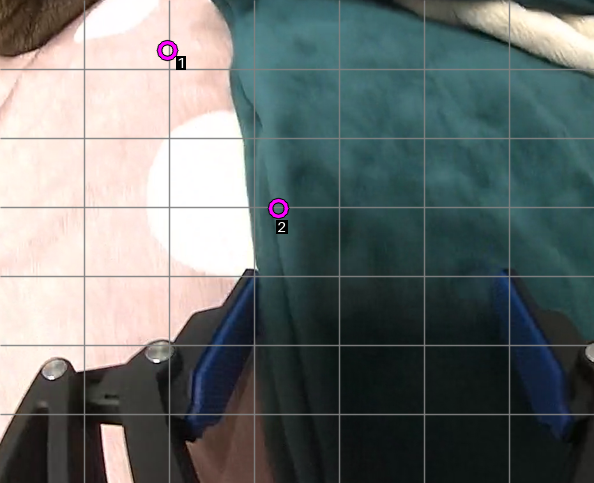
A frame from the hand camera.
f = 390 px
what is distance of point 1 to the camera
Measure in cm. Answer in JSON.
{"result_cm": 18}
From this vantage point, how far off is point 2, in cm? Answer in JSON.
{"result_cm": 12}
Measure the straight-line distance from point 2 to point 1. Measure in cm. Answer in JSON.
{"result_cm": 12}
